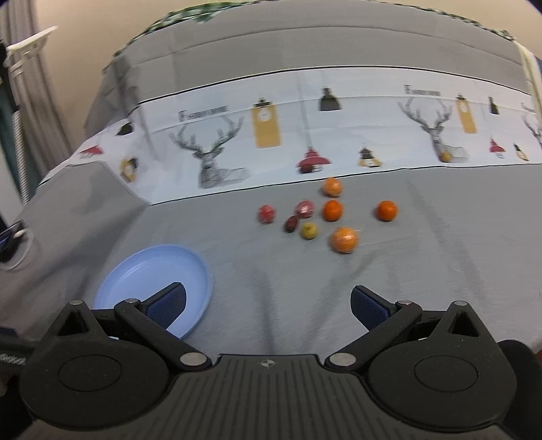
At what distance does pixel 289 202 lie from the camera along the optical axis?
49.5 centimetres

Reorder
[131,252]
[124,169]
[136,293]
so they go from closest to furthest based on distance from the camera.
1. [136,293]
2. [131,252]
3. [124,169]

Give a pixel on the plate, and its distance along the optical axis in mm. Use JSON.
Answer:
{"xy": [199, 267], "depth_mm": 367}

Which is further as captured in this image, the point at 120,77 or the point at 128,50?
the point at 120,77

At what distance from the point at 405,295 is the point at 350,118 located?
469 millimetres

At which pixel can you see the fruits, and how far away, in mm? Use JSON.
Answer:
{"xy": [332, 209], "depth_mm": 428}

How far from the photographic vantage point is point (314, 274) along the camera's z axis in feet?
1.148

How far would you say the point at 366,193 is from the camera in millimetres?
483

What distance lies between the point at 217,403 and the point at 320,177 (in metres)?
0.540

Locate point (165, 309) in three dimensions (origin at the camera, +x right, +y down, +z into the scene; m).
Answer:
(-0.048, 0.039, 0.106)

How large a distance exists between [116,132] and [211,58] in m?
0.330

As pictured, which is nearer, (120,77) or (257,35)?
(257,35)

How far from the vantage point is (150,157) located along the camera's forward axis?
615 mm

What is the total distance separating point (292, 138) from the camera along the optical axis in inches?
23.54

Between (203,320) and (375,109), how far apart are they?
623 millimetres

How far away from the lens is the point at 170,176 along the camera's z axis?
2.016 feet

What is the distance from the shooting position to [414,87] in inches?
21.63

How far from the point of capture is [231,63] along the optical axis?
557 millimetres

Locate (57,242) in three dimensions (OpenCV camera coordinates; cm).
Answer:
(-33.4, 2.6, 29.3)
